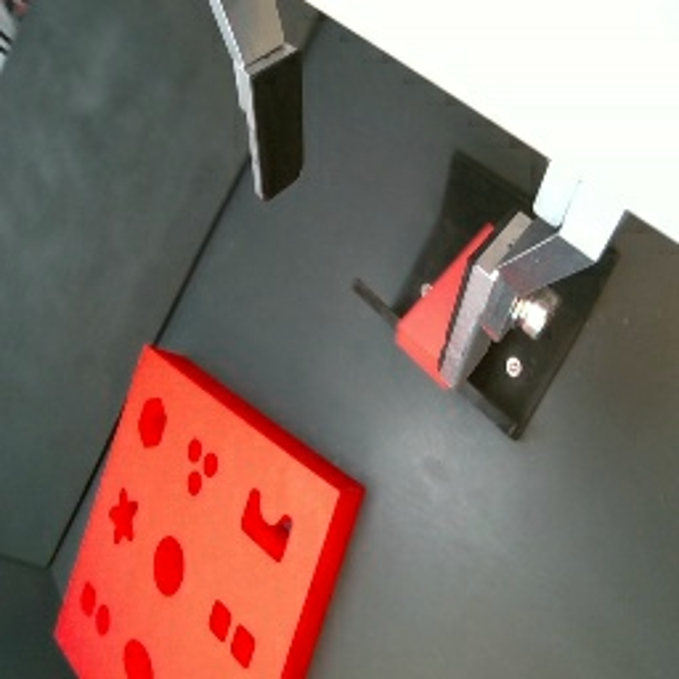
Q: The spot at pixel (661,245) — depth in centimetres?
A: about 26.8 centimetres
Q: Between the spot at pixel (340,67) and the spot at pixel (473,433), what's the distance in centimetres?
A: about 28.7 centimetres
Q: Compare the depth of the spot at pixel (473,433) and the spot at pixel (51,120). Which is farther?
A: the spot at pixel (51,120)
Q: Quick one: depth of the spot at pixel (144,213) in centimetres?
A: about 42.2 centimetres
